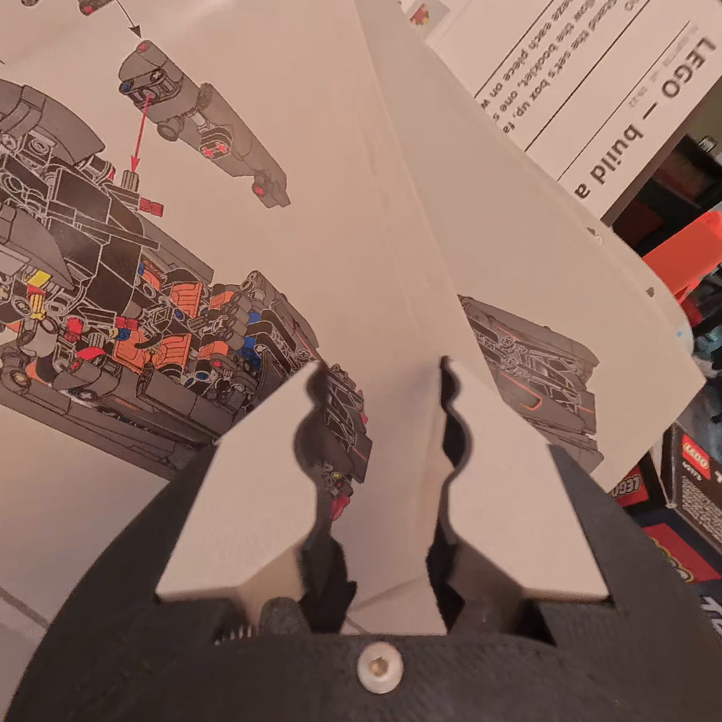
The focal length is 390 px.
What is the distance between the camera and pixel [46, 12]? 149 millimeters
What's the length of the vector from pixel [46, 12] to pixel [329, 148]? 103 millimeters
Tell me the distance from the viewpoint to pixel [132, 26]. 134 millimeters
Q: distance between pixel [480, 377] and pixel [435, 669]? 121 millimeters
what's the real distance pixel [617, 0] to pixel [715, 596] 270 millimeters
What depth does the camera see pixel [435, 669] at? 45 millimeters
